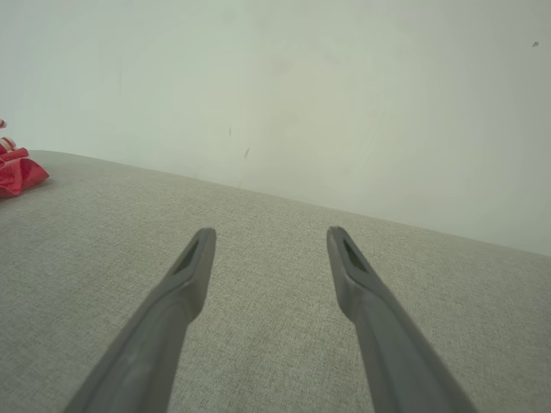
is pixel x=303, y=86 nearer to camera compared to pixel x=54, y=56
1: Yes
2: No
1
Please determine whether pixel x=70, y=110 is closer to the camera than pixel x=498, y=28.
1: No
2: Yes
1
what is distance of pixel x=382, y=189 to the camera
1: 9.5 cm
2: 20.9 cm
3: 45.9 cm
3
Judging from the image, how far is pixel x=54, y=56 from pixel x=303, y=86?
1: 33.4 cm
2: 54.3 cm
2
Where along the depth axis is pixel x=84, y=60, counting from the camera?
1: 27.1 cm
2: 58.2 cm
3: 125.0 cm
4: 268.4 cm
2
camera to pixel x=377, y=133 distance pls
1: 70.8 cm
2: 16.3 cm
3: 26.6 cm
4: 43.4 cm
4
